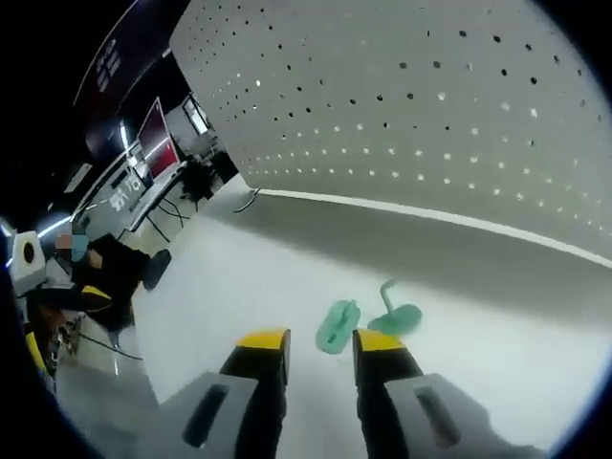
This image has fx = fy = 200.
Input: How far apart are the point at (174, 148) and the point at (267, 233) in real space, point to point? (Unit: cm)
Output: Looks like 46.0 cm.
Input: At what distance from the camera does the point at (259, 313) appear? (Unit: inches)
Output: It's 7.5 in away.
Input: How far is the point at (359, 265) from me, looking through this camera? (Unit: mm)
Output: Estimated at 190 mm.
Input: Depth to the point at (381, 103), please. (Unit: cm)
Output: 13.5 cm, roughly.
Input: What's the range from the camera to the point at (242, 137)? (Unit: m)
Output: About 0.267 m.
